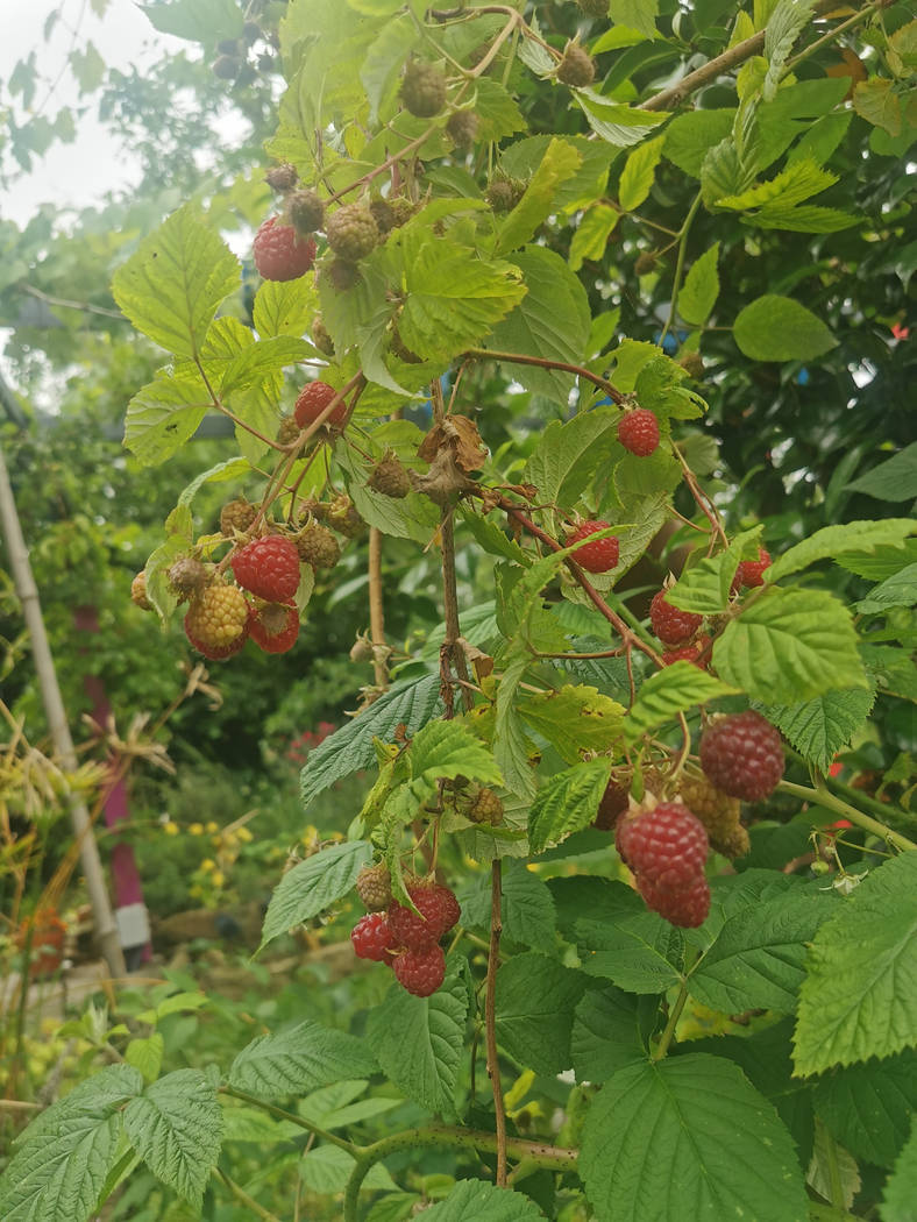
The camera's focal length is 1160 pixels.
Estimate the cluster of raspberries at (406,930)'s real width, not how big it looks in the image. Give it in cm. Leave out the unit.
3.1
Do you know how wide the ripe red raspberry at (743,755) is? Give it in cm. Leave out the unit.
2.0
Tell me how wide the green serrated leaf at (423,1042) is. Give it in cm. Leave out the unit.
3.6
